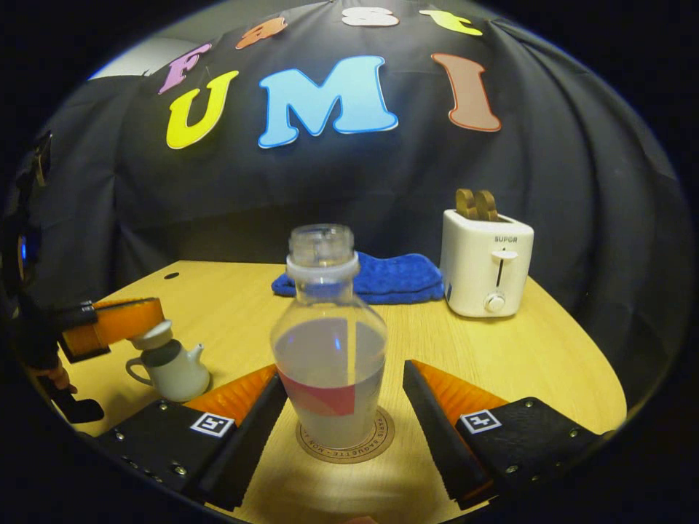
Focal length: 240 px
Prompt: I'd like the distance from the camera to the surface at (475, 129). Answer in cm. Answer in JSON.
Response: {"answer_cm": 38.5}

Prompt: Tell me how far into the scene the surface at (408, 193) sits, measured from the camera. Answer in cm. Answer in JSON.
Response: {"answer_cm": 46.3}

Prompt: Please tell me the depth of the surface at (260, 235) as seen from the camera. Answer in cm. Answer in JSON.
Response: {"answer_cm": 57.3}

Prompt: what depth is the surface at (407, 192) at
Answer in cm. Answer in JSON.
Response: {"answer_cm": 46.3}

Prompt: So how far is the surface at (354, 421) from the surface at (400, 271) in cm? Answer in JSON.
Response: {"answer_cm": 33.1}

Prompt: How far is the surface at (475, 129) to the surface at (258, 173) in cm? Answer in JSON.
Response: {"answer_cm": 53.8}

